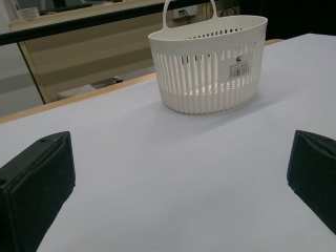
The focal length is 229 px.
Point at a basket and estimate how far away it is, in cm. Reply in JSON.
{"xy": [211, 67], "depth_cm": 26.8}
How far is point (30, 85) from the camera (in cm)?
128.0
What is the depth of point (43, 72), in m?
1.30
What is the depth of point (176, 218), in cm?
17.7
